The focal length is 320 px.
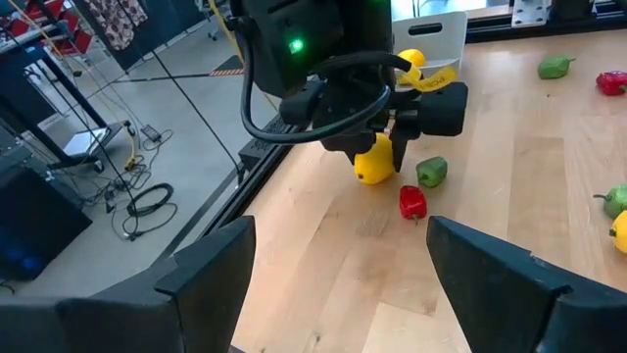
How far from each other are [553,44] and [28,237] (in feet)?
8.08

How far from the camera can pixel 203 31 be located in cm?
547.7

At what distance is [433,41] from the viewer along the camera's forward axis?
0.56 m

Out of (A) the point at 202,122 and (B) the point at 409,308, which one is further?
(A) the point at 202,122

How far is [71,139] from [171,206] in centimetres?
163.6

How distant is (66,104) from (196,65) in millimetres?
1713

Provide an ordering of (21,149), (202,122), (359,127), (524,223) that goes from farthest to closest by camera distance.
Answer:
(202,122), (21,149), (524,223), (359,127)

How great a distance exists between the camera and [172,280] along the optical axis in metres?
0.06

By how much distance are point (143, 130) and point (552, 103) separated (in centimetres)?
310.3

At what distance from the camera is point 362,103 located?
0.852ft

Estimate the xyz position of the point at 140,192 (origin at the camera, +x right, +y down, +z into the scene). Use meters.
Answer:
(-1.214, 0.085, 2.184)

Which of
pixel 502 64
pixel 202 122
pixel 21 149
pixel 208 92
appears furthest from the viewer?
pixel 208 92

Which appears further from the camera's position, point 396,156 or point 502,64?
point 502,64

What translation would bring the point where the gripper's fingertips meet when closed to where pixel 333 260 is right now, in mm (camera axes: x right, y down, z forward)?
(8, 64, 220)

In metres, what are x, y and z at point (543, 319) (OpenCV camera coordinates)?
(0.044, 0.027, 0.061)

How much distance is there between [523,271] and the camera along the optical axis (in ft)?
0.22

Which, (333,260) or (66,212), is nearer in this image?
(333,260)

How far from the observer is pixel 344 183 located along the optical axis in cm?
41.0

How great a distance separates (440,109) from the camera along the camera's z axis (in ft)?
0.90

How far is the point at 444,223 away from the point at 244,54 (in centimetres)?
19.4

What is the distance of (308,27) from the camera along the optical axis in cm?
21.6

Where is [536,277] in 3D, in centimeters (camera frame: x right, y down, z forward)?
(4.4, 2.0, 6.3)

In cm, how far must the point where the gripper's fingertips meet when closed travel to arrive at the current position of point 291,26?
15.9

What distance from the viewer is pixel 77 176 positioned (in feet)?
8.16

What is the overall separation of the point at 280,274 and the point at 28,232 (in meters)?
2.18

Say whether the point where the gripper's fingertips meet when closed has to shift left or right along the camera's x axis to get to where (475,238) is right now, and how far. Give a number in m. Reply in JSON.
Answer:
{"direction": "right", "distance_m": 0.033}

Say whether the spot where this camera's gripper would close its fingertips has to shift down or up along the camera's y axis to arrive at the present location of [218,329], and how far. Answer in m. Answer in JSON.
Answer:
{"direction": "down", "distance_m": 0.018}
